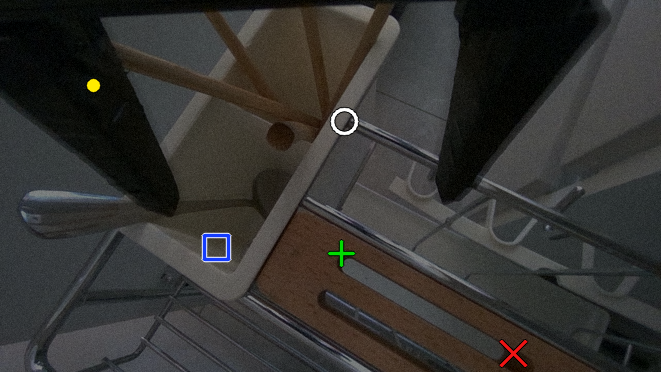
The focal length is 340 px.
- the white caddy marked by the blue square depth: 19.3cm.
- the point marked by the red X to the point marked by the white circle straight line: 14.8cm.
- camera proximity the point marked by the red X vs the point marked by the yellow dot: The point marked by the yellow dot.
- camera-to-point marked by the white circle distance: 17.8cm.
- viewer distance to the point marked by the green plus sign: 17.7cm.
